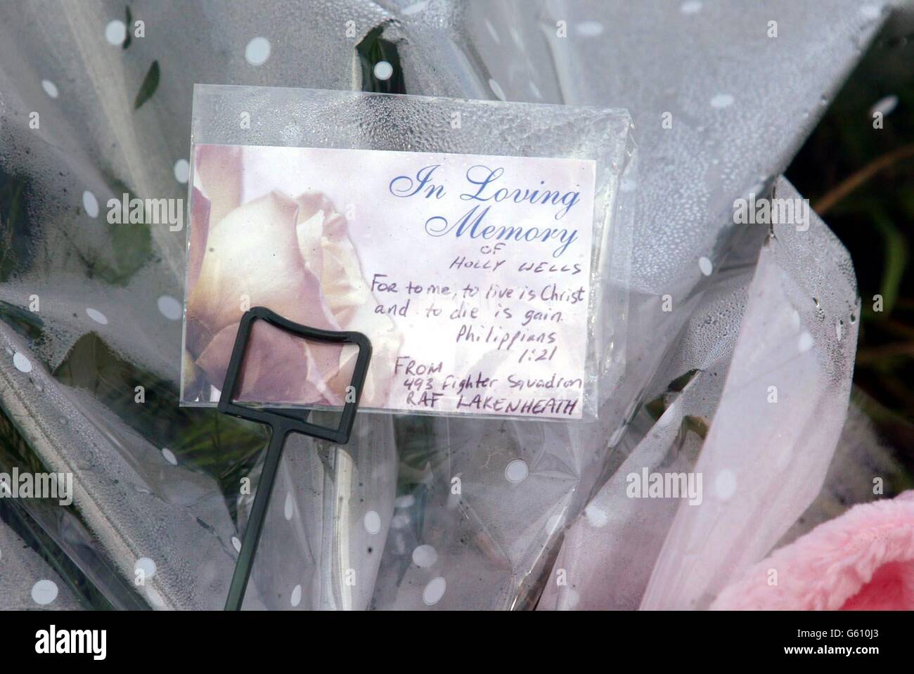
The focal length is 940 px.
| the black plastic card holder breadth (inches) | 1.1 |
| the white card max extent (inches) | 3.6 |
